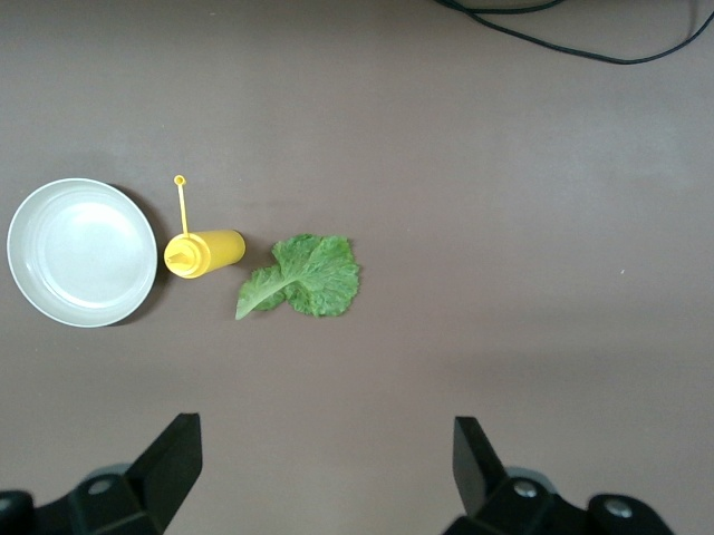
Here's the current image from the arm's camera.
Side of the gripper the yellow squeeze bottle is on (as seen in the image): left
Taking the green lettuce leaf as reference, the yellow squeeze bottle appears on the left side in the photo.
